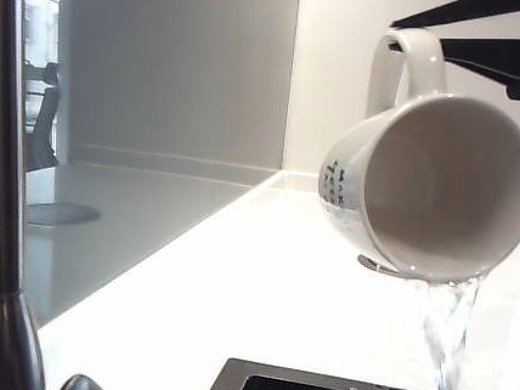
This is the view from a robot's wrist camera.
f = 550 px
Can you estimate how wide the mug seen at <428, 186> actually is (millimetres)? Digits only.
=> 94
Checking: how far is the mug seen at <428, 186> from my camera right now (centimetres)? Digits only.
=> 31.2
